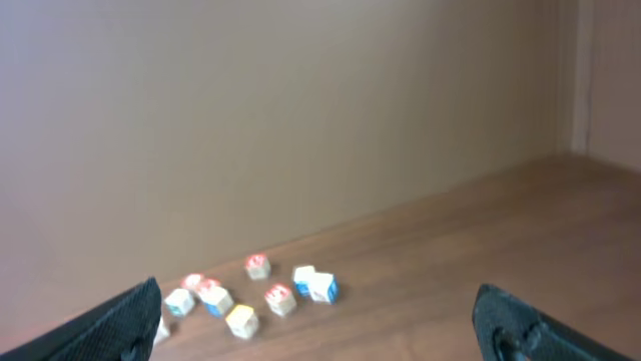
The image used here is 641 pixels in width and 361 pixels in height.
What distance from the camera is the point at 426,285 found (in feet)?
1.498

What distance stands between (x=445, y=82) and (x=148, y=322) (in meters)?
0.607

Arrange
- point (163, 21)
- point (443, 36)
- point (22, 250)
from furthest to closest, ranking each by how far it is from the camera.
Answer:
1. point (22, 250)
2. point (443, 36)
3. point (163, 21)

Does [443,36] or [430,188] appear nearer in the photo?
[443,36]

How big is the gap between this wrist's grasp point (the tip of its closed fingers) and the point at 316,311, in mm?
410

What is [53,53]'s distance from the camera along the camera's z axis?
48.9 cm

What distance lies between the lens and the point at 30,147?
536 mm

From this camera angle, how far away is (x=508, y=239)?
1.607ft

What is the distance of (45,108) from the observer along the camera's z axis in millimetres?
517

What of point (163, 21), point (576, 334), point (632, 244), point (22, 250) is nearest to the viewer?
point (576, 334)

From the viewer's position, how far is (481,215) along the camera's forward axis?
56.2 cm

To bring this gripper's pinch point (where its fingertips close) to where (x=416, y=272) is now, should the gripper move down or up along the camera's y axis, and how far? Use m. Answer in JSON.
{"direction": "down", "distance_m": 0.104}

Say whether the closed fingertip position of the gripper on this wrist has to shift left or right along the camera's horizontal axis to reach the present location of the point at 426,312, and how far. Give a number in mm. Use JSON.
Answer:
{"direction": "right", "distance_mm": 140}

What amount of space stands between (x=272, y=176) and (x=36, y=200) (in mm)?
418

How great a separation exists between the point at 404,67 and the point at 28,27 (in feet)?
1.910

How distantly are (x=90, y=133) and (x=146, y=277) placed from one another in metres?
0.299

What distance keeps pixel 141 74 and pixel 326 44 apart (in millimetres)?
301

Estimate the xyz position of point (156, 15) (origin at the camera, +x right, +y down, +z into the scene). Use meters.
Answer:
(-0.244, -0.248, 0.488)

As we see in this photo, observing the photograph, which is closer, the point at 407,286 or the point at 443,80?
the point at 407,286

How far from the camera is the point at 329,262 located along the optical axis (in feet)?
1.862

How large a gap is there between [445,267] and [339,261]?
174mm

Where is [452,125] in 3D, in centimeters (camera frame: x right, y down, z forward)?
(25.6, -10.2, 61.7)

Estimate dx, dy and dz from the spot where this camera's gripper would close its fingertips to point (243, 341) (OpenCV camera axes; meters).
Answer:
(-0.105, 0.197, 0.368)

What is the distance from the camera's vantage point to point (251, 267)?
22.46 inches

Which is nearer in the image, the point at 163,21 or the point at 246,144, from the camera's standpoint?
the point at 163,21

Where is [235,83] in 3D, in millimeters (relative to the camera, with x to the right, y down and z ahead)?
(-136, -159, 540)

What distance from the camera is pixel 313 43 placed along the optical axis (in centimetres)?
53.2
